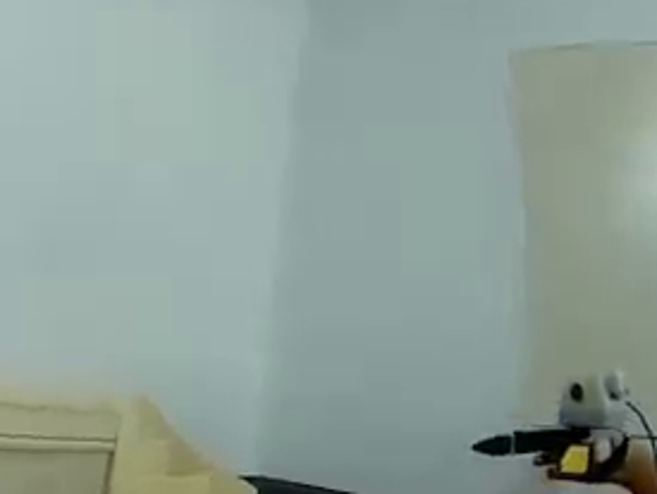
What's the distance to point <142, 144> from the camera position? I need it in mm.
776 mm
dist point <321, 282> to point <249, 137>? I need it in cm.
33.8 cm
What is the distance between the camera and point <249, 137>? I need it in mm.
1033 mm
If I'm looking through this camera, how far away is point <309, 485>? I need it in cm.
90.8 cm
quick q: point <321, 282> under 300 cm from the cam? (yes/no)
yes
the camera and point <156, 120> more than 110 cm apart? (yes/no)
no
